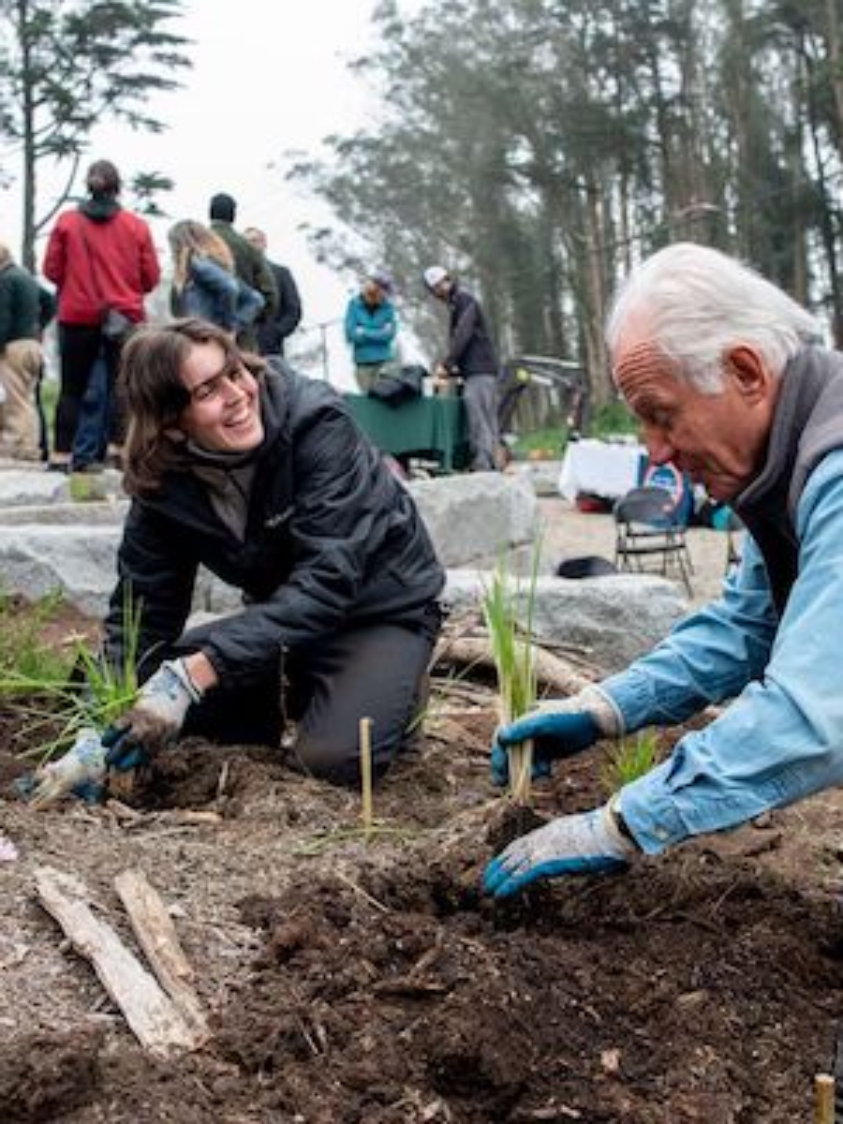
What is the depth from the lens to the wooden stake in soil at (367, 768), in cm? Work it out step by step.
Opposite edges: (365, 717), (367, 832)
Real size across the line of sight ≈ 25.0 cm
Size in the image = √((367 − 365)² + (832 − 717)²) = 115 px
Focal length ≈ 1400 px
Distance from the camera = focal length × real size ÷ size in the image = 1400 × 25.0 ÷ 115 = 304.3 cm
